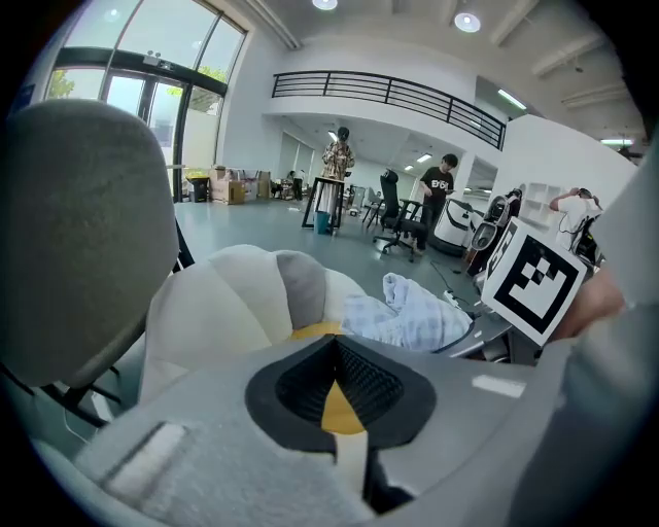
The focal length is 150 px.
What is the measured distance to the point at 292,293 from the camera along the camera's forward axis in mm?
544

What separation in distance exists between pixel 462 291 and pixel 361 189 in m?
4.925

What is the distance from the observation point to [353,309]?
0.615ft

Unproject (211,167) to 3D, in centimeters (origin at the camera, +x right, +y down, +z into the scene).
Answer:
(-239.0, -186.5, 234.3)

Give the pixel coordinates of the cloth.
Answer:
(406,313)

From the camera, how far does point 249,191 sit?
307.3 centimetres

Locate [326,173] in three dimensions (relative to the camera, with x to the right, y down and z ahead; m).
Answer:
(-0.079, -1.303, 2.125)

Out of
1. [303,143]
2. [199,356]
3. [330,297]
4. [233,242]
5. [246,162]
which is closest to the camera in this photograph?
[199,356]

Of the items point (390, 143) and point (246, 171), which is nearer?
point (246, 171)

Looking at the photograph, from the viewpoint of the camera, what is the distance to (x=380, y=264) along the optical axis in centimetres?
155.5

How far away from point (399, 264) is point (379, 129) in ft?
11.909

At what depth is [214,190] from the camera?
2.463 metres

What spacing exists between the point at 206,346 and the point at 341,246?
161.3 centimetres

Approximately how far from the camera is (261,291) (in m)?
0.418

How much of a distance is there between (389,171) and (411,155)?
374.8cm

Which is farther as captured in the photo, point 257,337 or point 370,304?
point 257,337

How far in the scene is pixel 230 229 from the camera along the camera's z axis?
1.583m

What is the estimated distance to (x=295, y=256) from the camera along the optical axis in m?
0.613
